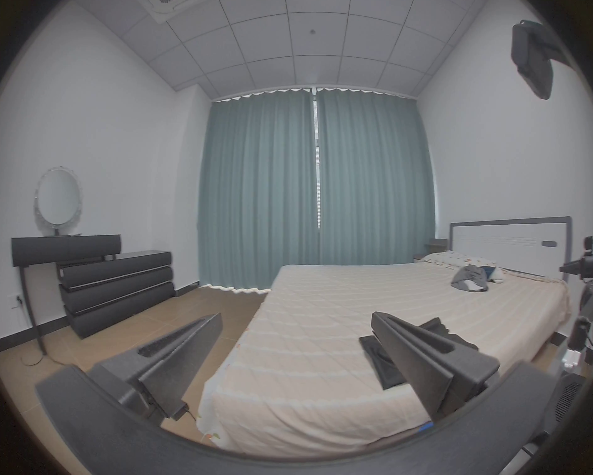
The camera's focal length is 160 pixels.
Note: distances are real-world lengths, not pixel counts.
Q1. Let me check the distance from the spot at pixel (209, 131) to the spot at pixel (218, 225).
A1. 1.48 m.

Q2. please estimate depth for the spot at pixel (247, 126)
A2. 1.98 m.

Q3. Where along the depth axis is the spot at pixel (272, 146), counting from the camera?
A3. 1.97 m.

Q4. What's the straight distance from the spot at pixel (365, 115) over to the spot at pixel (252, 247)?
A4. 2.42 m.

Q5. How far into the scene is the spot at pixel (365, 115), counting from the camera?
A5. 1.86 m.

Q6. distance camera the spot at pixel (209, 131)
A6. 2.03 m.

